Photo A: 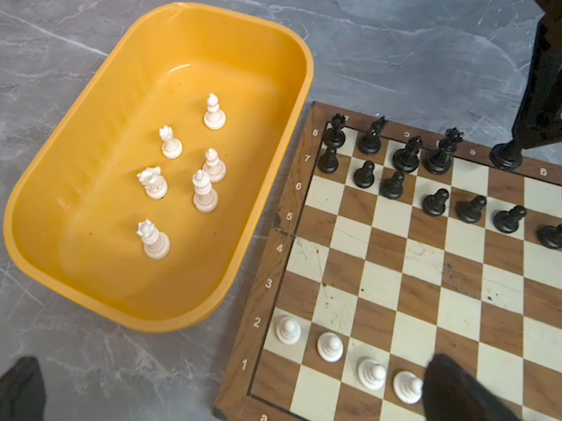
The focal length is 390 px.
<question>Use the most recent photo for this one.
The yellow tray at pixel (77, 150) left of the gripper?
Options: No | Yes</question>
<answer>Yes</answer>
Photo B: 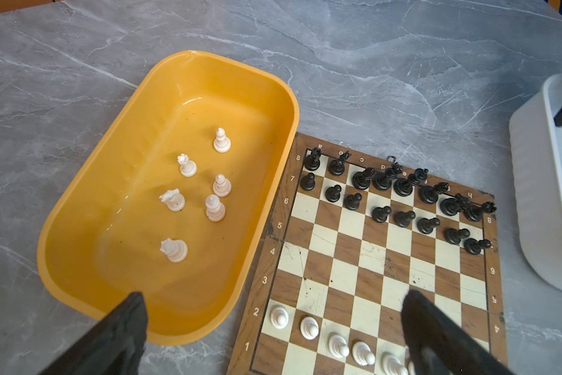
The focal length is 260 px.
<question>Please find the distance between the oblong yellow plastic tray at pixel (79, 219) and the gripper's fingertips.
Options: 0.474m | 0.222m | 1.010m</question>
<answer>0.222m</answer>
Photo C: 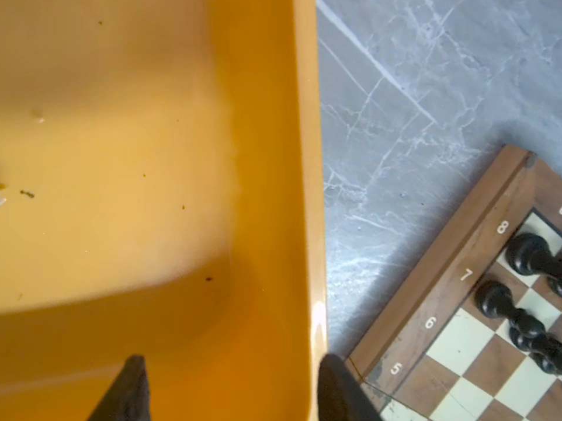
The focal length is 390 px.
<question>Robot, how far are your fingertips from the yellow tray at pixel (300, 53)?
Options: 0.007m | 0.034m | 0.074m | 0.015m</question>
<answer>0.074m</answer>
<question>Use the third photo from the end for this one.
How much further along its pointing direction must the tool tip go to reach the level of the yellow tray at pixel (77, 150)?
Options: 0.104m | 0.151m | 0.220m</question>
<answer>0.220m</answer>
